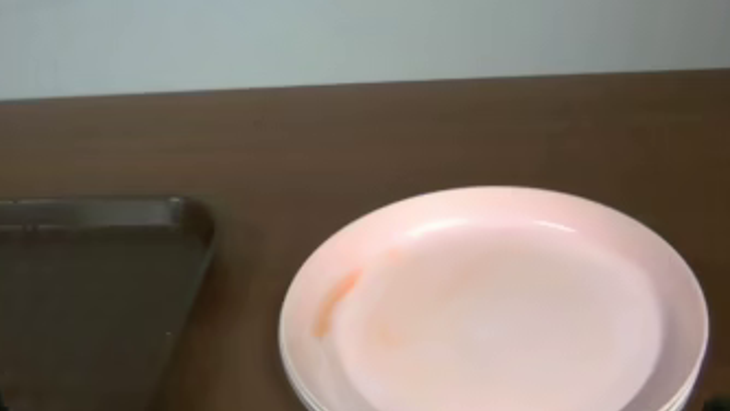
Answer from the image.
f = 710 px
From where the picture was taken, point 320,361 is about 13 inches away.
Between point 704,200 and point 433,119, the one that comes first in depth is point 704,200.
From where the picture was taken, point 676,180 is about 18 inches away.
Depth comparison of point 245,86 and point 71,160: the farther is point 245,86.
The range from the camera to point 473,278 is 15 inches.
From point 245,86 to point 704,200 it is 15 inches.
